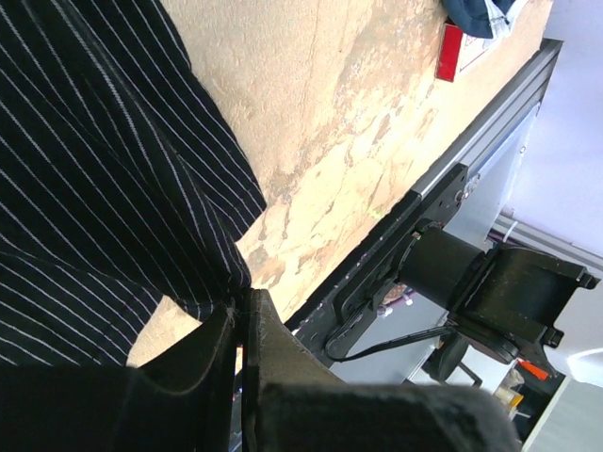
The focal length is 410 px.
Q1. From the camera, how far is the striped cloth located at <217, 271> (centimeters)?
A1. Approximately 15.7 cm.

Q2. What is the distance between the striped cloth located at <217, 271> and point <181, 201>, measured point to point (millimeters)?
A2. Approximately 32 mm.

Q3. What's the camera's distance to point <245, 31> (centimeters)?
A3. Approximately 15.6 cm.

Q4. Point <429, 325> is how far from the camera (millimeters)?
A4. Approximately 698 mm.

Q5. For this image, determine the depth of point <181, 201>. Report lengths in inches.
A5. Approximately 5.6 in.

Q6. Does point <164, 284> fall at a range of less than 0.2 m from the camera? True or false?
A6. True.

